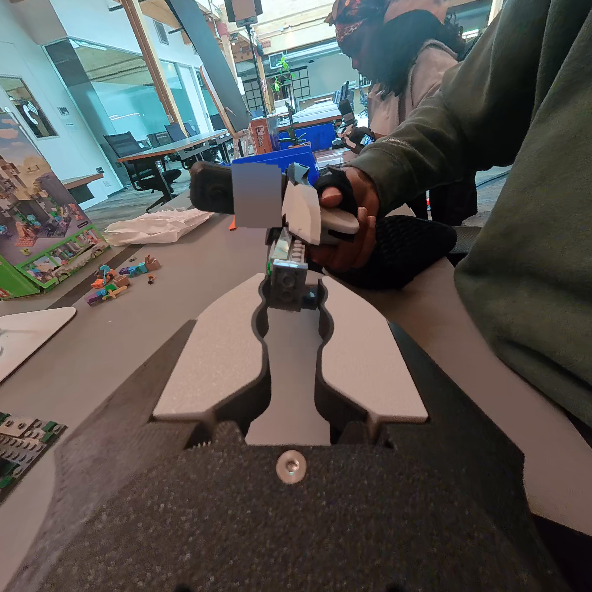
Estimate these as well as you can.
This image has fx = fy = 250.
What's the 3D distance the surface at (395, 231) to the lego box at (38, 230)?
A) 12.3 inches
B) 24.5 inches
B
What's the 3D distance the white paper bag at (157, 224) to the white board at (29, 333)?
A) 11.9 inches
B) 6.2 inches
A
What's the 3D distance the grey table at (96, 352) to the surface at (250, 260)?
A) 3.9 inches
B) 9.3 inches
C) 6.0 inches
B
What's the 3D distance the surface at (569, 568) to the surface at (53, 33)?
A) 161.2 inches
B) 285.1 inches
B
